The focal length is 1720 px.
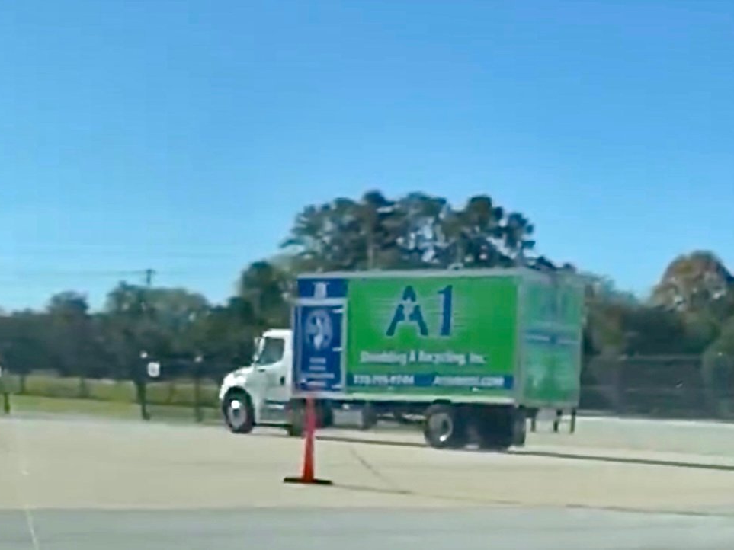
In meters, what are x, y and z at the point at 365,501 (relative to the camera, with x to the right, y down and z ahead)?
(-0.02, 2.76, 20.99)

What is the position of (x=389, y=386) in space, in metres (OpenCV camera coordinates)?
(0.49, 2.46, 37.97)

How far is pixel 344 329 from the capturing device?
38.6m

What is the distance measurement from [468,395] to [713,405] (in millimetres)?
14565

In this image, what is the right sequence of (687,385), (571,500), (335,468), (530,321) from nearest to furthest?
(571,500), (335,468), (530,321), (687,385)

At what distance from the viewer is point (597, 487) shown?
25369mm

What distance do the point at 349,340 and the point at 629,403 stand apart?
15.1 metres

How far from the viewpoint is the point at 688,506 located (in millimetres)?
22106

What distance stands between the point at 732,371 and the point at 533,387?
14.1 m

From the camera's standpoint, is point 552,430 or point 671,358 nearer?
point 552,430

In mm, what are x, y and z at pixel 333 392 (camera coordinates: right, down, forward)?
(-759, 2666, 39049)

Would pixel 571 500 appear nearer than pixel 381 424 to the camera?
Yes

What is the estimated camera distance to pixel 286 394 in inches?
1619

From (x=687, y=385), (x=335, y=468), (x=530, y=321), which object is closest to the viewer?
(x=335, y=468)

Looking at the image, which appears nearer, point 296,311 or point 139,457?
point 139,457

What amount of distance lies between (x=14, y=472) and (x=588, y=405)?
30047mm

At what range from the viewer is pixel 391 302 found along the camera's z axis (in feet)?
124

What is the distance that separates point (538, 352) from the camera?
36.8 metres

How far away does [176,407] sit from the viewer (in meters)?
60.3

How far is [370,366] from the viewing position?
38129 millimetres

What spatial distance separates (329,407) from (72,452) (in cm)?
983

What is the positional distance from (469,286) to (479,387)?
7.12ft

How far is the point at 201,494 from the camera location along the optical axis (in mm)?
21459
